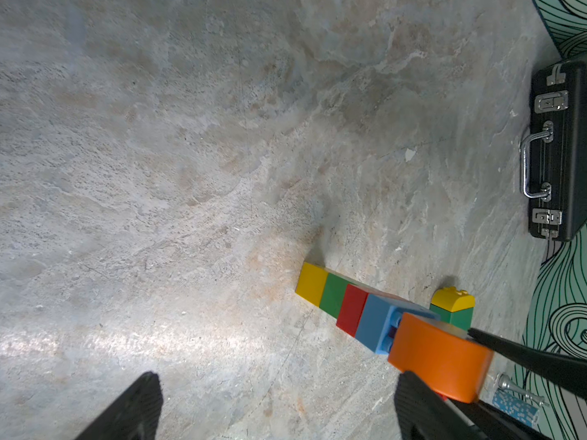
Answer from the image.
am i left of the orange round-topped brick
Write 1 for yes and 0 for no.
1
How much more forward travel do the fingers need to be level with the orange round-topped brick? A rough figure will do.
Roughly 0.05m ahead of the tips.
